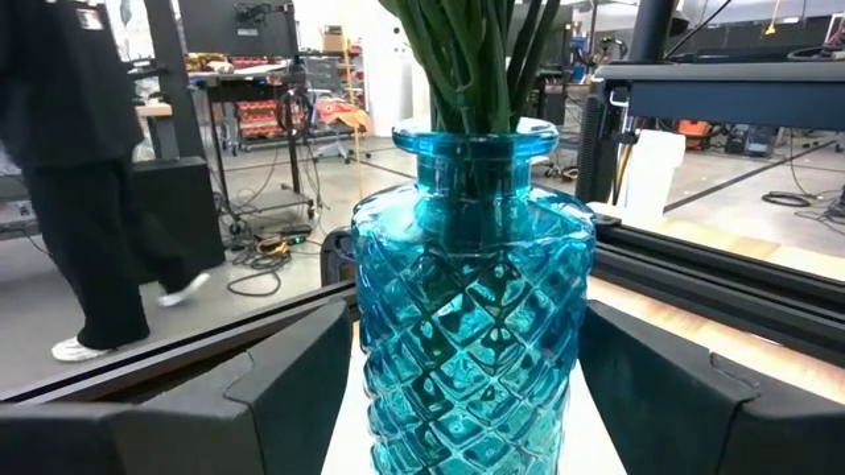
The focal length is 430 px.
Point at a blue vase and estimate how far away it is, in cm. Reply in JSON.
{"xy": [477, 242], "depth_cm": 8.2}
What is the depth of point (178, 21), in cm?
238.7
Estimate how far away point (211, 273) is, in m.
2.249
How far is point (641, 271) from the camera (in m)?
0.303
